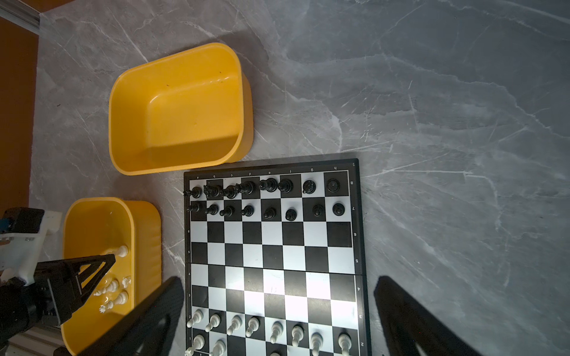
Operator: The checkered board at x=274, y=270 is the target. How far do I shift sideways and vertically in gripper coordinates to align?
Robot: left by 0.4 cm; down by 16.2 cm
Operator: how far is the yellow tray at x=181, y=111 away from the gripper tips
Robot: 36.1 cm
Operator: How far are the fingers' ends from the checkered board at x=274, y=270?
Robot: 21.4 cm
